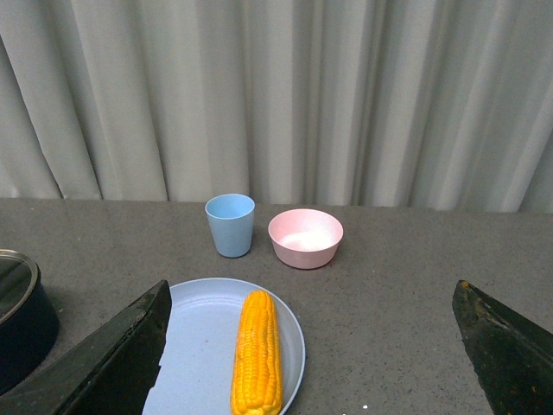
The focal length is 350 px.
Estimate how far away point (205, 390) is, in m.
0.355
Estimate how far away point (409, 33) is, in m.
0.551
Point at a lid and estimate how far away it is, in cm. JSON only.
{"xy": [18, 270], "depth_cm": 42.3}
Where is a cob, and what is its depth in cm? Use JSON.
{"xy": [256, 392], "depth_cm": 30.4}
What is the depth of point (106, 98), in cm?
58.9
